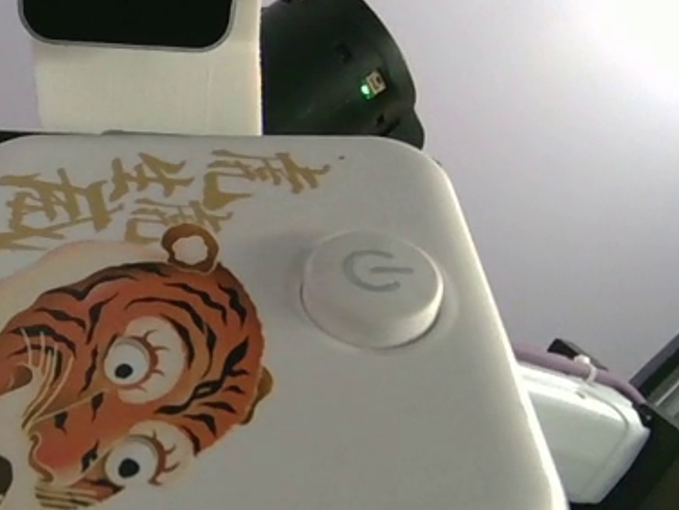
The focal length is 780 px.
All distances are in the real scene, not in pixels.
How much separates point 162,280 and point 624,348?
75.6 centimetres

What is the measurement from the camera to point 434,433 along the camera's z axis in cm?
6.4

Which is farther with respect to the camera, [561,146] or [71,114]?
[561,146]

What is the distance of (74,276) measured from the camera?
0.229 feet

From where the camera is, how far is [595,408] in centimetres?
39.8

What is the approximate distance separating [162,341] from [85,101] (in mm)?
106

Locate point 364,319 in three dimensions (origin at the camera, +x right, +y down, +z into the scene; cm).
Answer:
(0.2, 0.6, 6.9)

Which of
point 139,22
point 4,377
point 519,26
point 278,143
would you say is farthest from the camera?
point 519,26

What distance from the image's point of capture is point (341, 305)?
6.9cm

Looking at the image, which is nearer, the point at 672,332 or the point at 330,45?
the point at 330,45

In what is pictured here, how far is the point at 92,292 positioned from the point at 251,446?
2.1cm

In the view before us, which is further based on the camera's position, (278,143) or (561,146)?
(561,146)

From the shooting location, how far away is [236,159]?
0.085m

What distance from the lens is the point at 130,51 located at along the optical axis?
15.3 centimetres

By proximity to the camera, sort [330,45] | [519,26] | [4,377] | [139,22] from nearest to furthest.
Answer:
[4,377], [139,22], [330,45], [519,26]

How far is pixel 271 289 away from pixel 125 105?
10.1 cm

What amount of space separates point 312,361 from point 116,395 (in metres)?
0.017

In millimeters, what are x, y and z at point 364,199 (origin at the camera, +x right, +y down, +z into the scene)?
(2, -6, 83)

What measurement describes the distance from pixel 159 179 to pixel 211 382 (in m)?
0.026

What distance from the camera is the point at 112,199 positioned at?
7.8 cm

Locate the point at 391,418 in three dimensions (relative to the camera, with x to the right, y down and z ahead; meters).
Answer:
(0.004, 0.013, 0.064)

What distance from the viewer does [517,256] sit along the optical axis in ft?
2.410

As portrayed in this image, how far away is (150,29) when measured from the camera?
0.492 ft
